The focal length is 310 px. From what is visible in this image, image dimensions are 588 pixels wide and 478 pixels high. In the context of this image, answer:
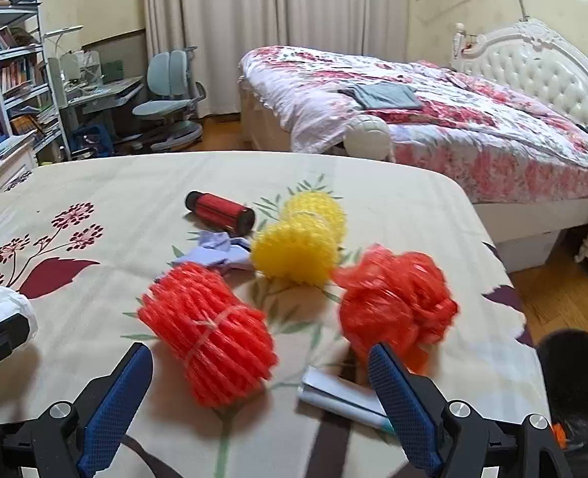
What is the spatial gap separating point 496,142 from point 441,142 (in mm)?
228

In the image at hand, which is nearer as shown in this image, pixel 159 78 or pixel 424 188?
pixel 424 188

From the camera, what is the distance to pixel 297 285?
0.207m

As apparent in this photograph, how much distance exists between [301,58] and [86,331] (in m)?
1.954

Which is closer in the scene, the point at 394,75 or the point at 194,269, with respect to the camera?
the point at 194,269

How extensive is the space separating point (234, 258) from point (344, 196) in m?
0.152

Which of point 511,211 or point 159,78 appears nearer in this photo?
point 511,211

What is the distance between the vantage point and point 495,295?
0.207 metres

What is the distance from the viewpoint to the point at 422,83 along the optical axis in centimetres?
116.6

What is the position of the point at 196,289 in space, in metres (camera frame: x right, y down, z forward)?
(-0.044, 0.023, 0.133)

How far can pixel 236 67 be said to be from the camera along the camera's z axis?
2.451 meters

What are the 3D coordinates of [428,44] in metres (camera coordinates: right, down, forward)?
(1.475, -2.069, 2.589)

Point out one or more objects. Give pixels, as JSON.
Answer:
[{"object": "shelf", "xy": [10, 67]}]

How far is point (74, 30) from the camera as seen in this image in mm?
1389

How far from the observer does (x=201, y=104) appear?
258.2 cm

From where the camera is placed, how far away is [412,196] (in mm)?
319

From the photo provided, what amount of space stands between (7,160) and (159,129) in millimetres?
1666

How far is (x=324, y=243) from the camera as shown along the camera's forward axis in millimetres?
180
